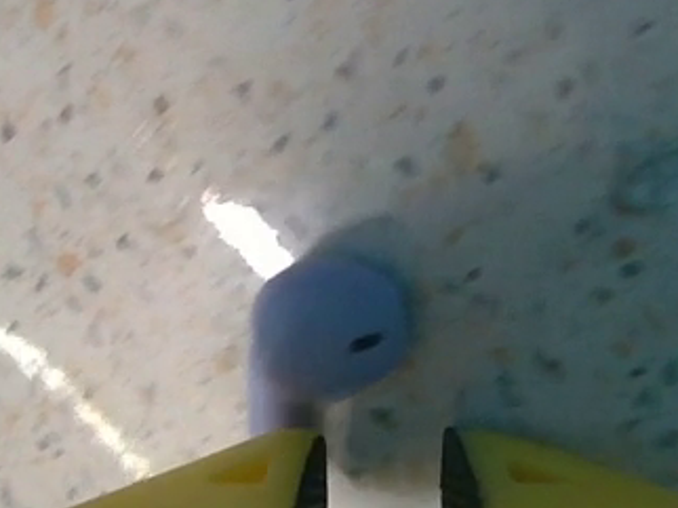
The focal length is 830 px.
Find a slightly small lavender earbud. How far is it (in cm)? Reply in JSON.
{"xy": [329, 317], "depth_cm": 8.6}
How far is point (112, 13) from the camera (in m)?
0.096
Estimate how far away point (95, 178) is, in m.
0.102
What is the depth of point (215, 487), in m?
0.074
